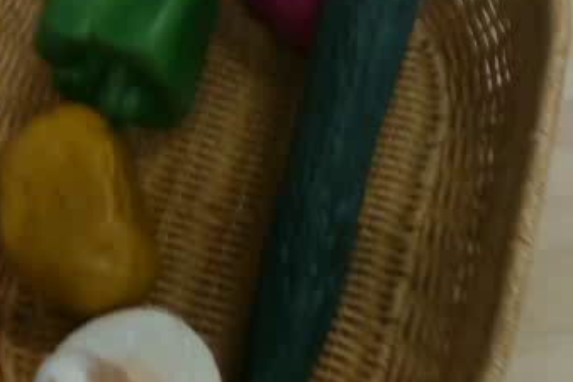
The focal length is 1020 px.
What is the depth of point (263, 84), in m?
0.48
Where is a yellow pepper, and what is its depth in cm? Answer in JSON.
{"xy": [73, 226], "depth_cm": 40.8}
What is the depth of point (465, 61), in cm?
47.2
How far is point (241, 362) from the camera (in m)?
0.43
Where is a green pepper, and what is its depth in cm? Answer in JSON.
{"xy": [129, 14], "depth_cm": 42.5}
